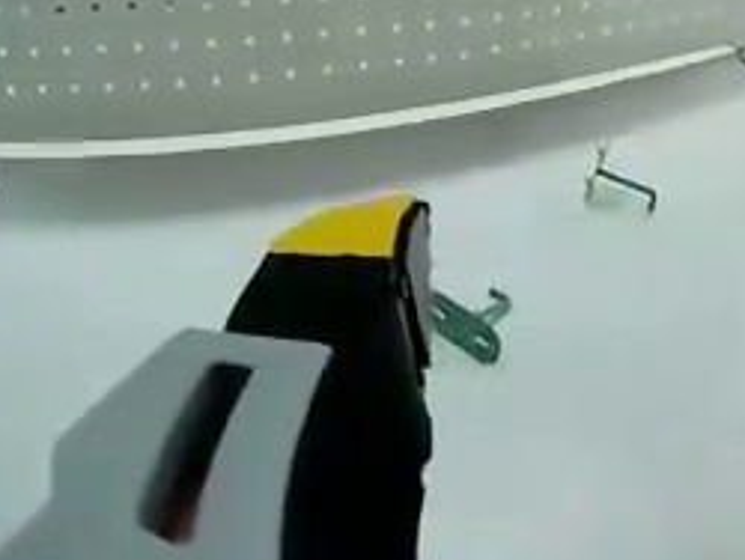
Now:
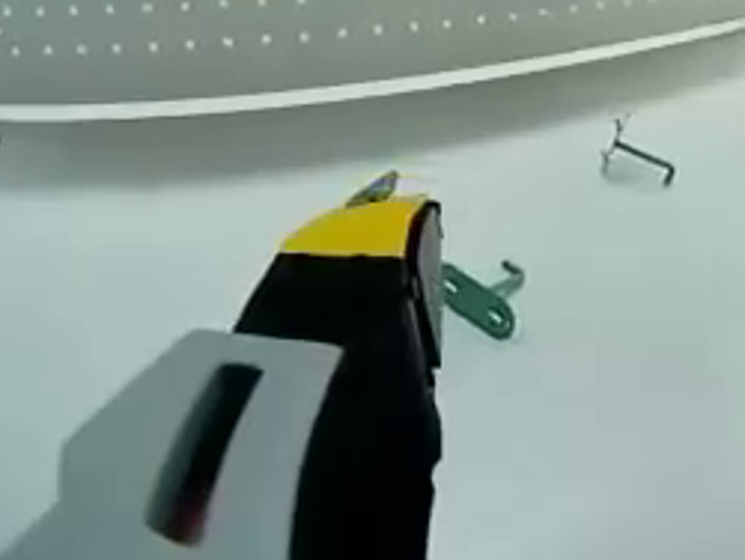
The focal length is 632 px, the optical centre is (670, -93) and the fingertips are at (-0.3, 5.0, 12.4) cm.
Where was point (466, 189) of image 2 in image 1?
[451, 220]
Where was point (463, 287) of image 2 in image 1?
[450, 313]
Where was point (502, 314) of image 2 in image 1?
[488, 339]
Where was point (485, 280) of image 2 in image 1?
[471, 306]
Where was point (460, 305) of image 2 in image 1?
[447, 329]
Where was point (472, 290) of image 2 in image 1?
[459, 316]
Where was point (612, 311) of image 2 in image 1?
[597, 334]
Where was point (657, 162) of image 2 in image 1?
[640, 189]
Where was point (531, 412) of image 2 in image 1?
[519, 432]
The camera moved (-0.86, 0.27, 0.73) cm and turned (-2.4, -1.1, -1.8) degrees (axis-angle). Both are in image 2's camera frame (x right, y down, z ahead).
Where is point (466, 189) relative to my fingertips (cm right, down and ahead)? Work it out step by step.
Same point in image 1: (451, 220)
Lens distortion: too large to triangulate
Depth ≈ 31.7 cm
Right of the camera ≈ -11.5 cm
Down from the camera ≈ 15.8 cm
Offset = (right, down, depth) - fingertips = (-11.5, 15.8, 31.7) - (-0.3, 5.0, 12.4) = (-11.2, 10.8, 19.3) cm
Would closing now pinch that exact spot? no
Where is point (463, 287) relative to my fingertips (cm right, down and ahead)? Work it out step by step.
Same point in image 1: (450, 313)
Lens distortion: too large to triangulate
Depth ≈ 22.7 cm
Right of the camera ≈ -9.0 cm
Down from the camera ≈ 16.5 cm
Offset = (right, down, depth) - fingertips = (-9.0, 16.5, 22.7) - (-0.3, 5.0, 12.4) = (-8.7, 11.5, 10.3) cm
Would closing now pinch that exact spot? no
